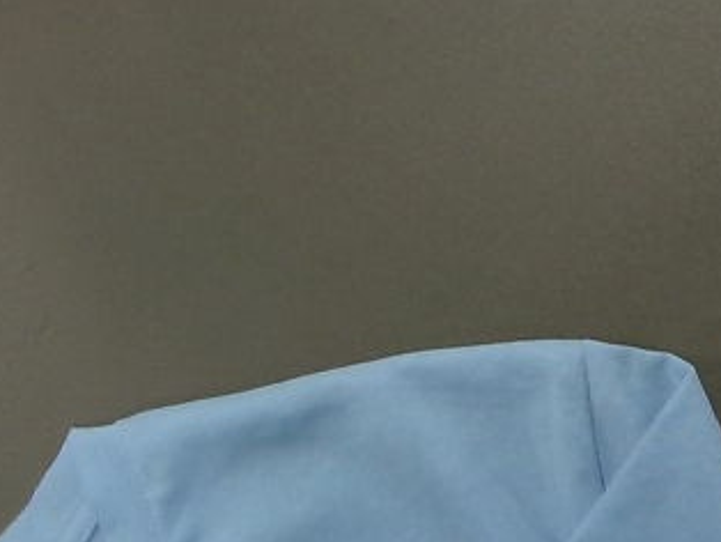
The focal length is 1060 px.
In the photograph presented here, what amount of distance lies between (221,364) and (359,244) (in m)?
0.056

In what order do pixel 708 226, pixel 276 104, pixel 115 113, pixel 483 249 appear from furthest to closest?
pixel 115 113 > pixel 276 104 > pixel 483 249 > pixel 708 226

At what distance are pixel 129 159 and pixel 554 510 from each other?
0.564ft

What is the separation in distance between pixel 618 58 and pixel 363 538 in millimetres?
147

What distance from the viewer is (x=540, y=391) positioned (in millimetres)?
277

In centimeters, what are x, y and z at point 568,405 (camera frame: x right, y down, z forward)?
(5.3, 3.5, 27.3)

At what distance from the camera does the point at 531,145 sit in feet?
0.944

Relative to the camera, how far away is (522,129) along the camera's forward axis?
0.950ft

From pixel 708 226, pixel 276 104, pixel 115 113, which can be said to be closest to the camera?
pixel 708 226

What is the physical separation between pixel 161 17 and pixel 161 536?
16.0cm

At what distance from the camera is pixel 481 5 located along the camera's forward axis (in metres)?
0.297

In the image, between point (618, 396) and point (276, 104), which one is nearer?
point (618, 396)

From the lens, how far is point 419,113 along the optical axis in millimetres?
303

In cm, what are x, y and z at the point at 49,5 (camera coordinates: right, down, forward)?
(-10.5, -9.0, 36.4)

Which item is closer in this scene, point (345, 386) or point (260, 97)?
point (345, 386)

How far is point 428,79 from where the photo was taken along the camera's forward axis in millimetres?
302

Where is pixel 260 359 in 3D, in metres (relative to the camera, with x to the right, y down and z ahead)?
(-0.029, 0.026, 0.319)

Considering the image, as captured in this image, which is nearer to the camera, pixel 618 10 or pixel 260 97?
pixel 618 10

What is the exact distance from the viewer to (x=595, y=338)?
0.277 metres

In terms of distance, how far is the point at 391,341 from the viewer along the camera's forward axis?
302 mm

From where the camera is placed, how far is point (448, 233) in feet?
0.972

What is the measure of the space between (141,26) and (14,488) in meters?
0.151

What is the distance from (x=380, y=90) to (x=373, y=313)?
0.213 feet
